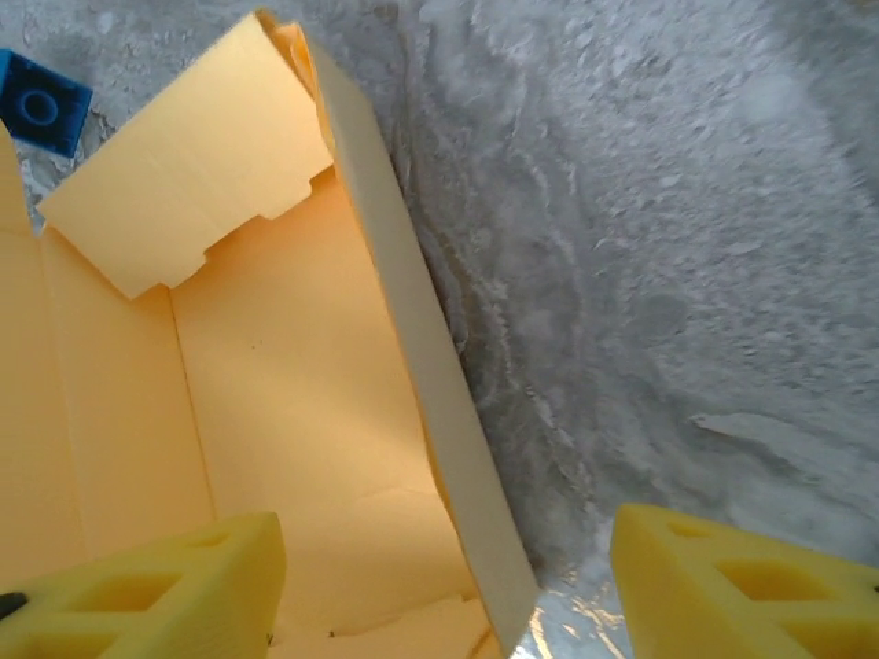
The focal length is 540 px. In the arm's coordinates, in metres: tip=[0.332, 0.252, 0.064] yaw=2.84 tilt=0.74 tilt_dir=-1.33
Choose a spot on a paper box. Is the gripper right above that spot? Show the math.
Paper box: at (227, 343)
Spot straight below the gripper: (474, 520)
Gap right in the image ≈ -0.101 m
Gap up in the image ≈ 0.046 m
Image right, in the arm's axes = (cos(yaw), sin(yaw)) = (cos(2.84), sin(2.84)) = (-0.955, 0.297)
Image up, in the arm's axes = (-sin(yaw), cos(yaw)) = (-0.297, -0.955)
Move = gap right × image right + gap up × image up = -0.101 × (-0.955, 0.297) + 0.046 × (-0.297, -0.955) = (0.083, -0.074) m
Goal = tip + move = (0.332, 0.252) + (0.083, -0.074) = (0.415, 0.178) m
Distance to move = √(0.083² + (-0.074)²) = 0.111 m
Lined up (within 0.02 m)? 0.111 ≥ 0.02, so no
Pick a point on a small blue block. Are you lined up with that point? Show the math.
Small blue block: at (44, 106)
Spot straight below the gripper: (474, 520)
Gap right in the image ≈ -0.194 m
Gap up in the image ≈ 0.152 m
Image right, in the arm's axes = (cos(yaw), sin(yaw)) = (cos(2.84), sin(2.84)) = (-0.955, 0.297)
Image up, in the arm's axes = (-sin(yaw), cos(yaw)) = (-0.297, -0.955)
Move = gap right × image right + gap up × image up = -0.194 × (-0.955, 0.297) + 0.152 × (-0.297, -0.955) = (0.140, -0.203) m
Goal = tip + move = (0.332, 0.252) + (0.140, -0.203) = (0.472, 0.049) m
Distance to move = √(0.140² + (-0.203)²) = 0.247 m
Lined up (within 0.02 m)? 0.247 ≥ 0.02, so no
